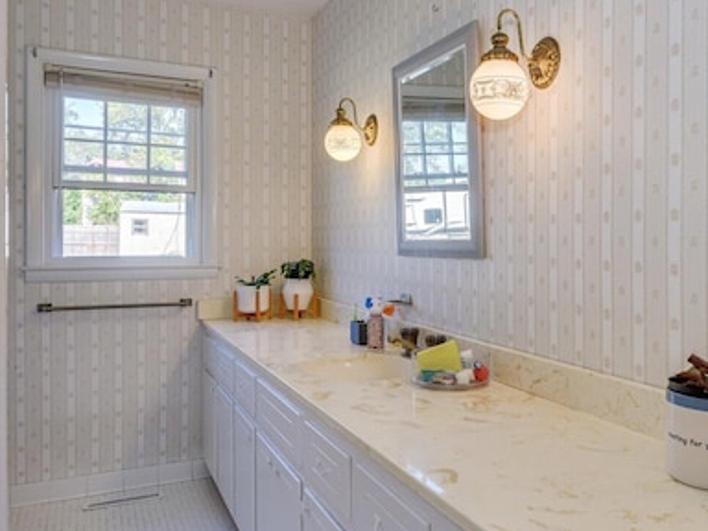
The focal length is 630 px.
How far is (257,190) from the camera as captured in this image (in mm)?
3707

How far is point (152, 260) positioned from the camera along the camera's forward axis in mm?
3581

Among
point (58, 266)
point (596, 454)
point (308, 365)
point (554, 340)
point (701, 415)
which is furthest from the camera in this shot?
point (58, 266)

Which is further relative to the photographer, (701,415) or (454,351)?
(454,351)

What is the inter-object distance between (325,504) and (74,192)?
240 centimetres

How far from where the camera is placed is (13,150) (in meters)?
3.28

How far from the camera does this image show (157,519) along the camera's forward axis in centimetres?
316

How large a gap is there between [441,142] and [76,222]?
2.09 m

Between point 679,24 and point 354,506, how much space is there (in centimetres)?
131

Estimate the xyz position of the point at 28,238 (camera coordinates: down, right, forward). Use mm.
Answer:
(-138, -1552, 3340)

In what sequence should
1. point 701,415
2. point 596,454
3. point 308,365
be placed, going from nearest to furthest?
point 701,415
point 596,454
point 308,365

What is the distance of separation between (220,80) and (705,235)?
9.65ft

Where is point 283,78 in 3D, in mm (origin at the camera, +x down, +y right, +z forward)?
(-1086, -396, 3724)

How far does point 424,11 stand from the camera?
2382 millimetres

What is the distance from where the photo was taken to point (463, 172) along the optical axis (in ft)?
6.99

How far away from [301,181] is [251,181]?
0.94ft

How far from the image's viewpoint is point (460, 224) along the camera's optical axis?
2.17 meters

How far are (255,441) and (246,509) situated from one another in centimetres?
34

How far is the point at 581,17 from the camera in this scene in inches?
62.1

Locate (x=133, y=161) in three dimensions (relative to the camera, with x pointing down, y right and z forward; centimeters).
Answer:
(-55, -114, 353)

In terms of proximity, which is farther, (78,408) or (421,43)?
(78,408)

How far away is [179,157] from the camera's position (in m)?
3.61
